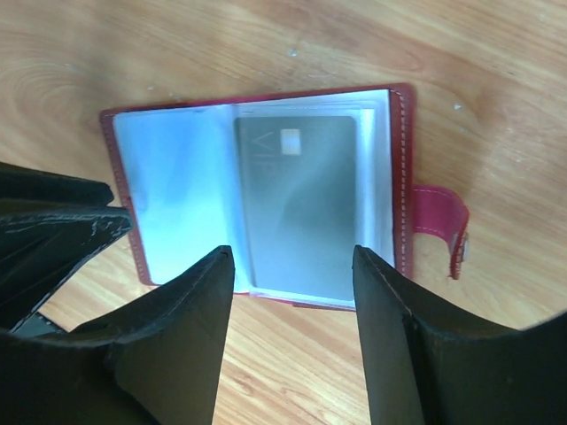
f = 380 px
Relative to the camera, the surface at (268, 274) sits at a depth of 18.9cm.
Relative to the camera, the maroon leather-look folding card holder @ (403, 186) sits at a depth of 15.6cm.
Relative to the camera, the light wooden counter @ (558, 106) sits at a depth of 12.8cm.
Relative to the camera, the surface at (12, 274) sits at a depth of 15.3cm.
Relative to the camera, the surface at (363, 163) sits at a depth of 15.4cm.
